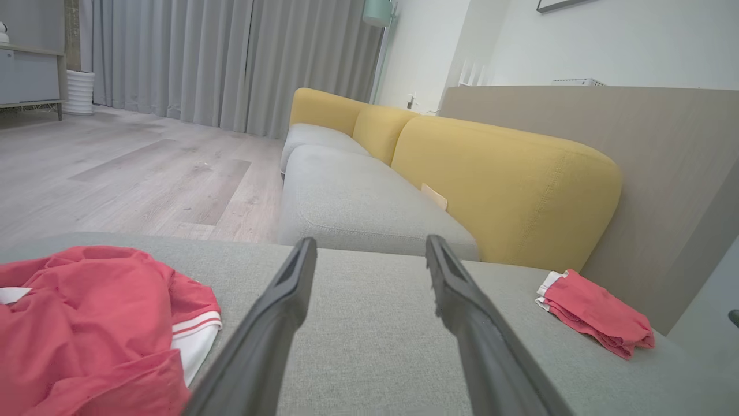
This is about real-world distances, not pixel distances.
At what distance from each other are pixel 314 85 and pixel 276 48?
0.56 m

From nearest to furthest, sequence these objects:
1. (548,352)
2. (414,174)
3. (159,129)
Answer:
(548,352), (414,174), (159,129)

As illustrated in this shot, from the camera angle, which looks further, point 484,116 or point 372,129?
point 372,129

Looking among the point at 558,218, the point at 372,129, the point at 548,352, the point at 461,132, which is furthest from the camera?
the point at 372,129

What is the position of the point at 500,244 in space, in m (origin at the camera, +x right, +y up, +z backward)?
(0.385, -0.071, -0.828)

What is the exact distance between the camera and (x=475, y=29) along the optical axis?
1772mm

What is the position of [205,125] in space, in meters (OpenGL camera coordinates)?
(-1.926, 1.125, -3.270)

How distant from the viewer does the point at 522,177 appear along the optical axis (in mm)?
789

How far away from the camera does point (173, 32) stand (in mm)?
2868

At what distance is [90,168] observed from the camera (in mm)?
1414

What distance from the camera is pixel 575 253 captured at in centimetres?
82.2

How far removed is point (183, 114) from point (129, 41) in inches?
32.97

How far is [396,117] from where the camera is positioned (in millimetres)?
1798

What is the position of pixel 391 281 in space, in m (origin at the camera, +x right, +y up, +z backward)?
(0.033, -0.092, -0.429)

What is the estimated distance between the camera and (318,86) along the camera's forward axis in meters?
3.45

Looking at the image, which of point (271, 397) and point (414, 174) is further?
point (414, 174)

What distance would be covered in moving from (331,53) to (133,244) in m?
3.60

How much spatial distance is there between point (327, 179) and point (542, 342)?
75.0cm

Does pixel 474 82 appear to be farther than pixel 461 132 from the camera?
Yes

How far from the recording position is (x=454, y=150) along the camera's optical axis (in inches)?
44.53

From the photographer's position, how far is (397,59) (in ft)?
9.24

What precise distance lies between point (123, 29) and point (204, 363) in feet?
13.35

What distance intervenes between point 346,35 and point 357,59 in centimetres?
28.1
